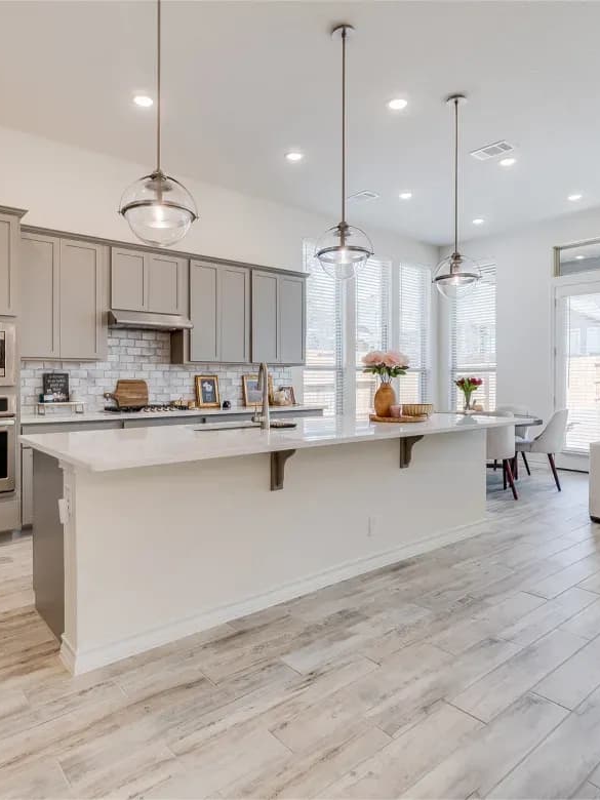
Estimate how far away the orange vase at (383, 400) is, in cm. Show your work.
Endpoints: (385, 381), (385, 418)
True size ~ 25.2 cm
Size in the image = 418 - 381 = 37 px
Focal length ~ 530 px
Distance from the camera = focal length * true size / size in the image = 530 * 25.2 / 37 = 361.0 cm
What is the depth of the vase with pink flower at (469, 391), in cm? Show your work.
Endpoints: (468, 376), (468, 411)
True size ~ 35.1 cm
Size in the image = 411 - 376 = 35 px
Distance from the camera = focal length * true size / size in the image = 530 * 35.1 / 35 = 531.5 cm
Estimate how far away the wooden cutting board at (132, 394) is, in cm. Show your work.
Endpoints: (111, 394), (149, 394)
True size ~ 35.2 cm
Size in the image = 149 - 111 = 38 px
Distance from the camera = focal length * true size / size in the image = 530 * 35.2 / 38 = 490.9 cm
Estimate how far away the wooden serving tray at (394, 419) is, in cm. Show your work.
Endpoints: (369, 418), (426, 419)
True size ~ 39.0 cm
Size in the image = sqrt((426 - 369)**2 + (419 - 418)**2) = 57 px
Distance from the camera = focal length * true size / size in the image = 530 * 39.0 / 57 = 362.6 cm
